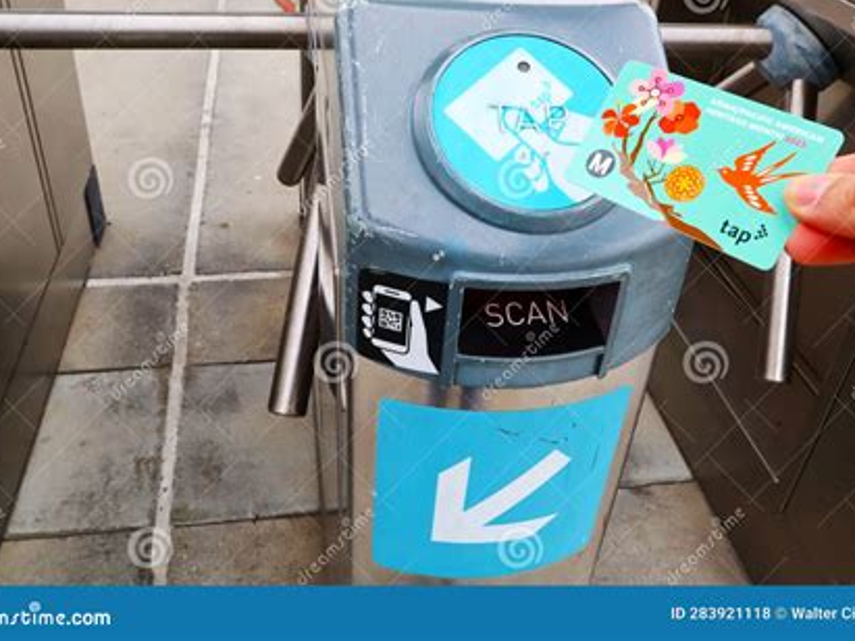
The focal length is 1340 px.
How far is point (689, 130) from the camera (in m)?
0.48
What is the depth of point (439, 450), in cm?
54.5
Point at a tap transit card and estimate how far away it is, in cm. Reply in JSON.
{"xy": [702, 161], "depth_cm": 47.5}
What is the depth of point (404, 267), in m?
0.50
